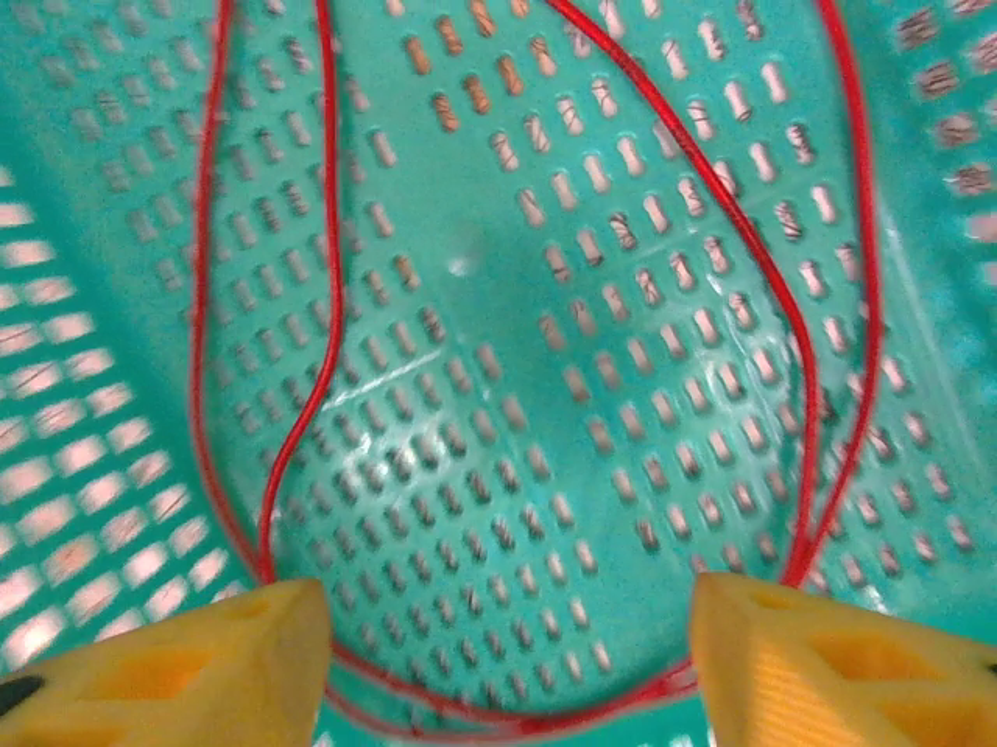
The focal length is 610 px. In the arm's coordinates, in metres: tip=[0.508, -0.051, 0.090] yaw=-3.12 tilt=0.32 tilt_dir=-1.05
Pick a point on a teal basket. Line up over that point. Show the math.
Teal basket: at (555, 428)
Spot straight below the gripper: (548, 462)
Error right in the image: about 0.002 m
Error up in the image: about 0.009 m
Image right, in the arm's axes = (cos(yaw), sin(yaw)) = (cos(-3.12), sin(-3.12)) = (-1.000, -0.022)
Image up, in the arm's axes = (-sin(yaw), cos(yaw)) = (0.022, -1.000)
Move = error right * image right + error up * image up = 0.002 * (-1.000, -0.022) + 0.009 * (0.022, -1.000) = (-0.002, -0.009) m
Target = tip + move = (0.508, -0.051) + (-0.002, -0.009) = (0.506, -0.060) m
Length of the move = sqrt((-0.002)^2 + (-0.009)^2) = 0.009 m
Already lined up (within 0.02 m)? 0.009 < 0.02, so yes
